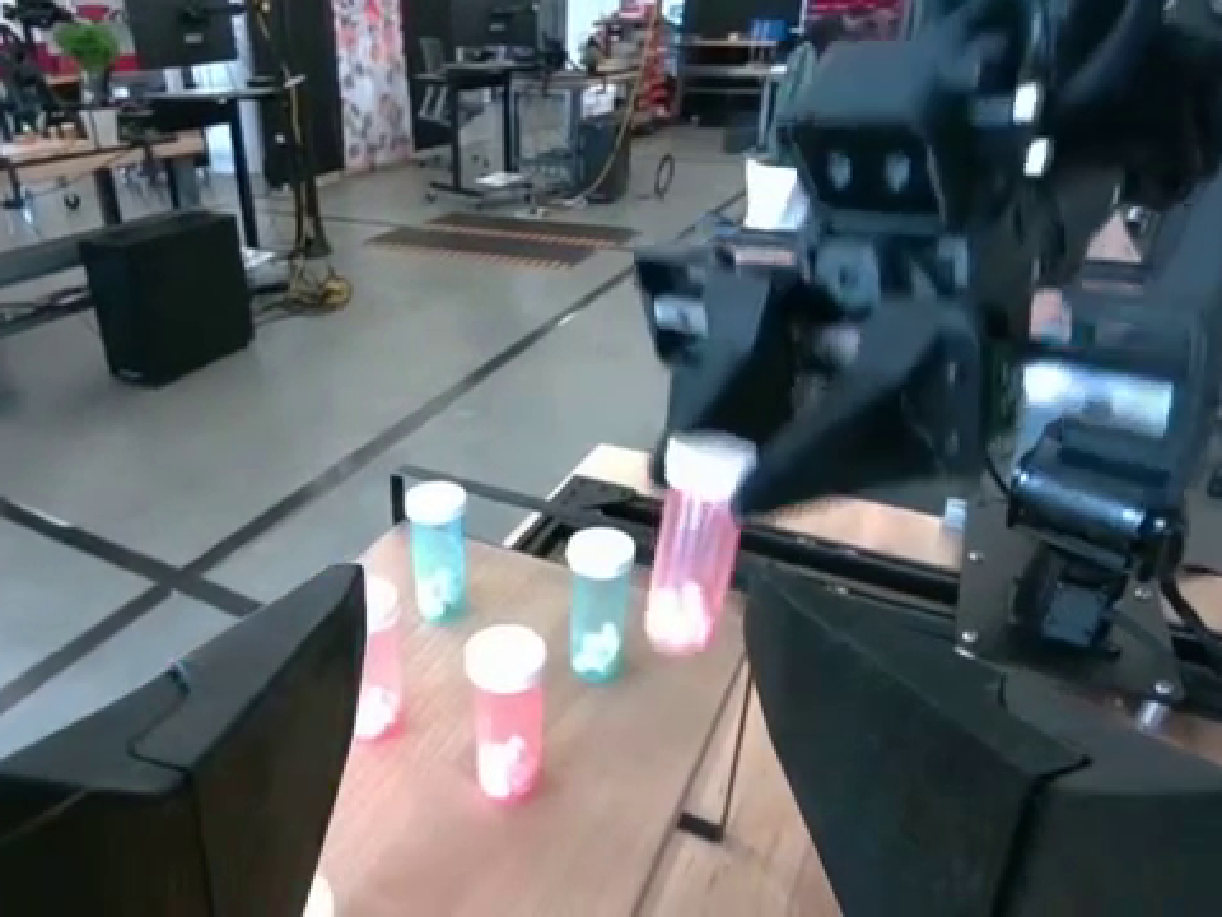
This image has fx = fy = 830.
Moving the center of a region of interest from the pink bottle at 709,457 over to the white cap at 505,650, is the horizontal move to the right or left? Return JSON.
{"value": "left"}

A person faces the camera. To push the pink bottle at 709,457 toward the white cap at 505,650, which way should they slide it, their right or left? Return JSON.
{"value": "right"}

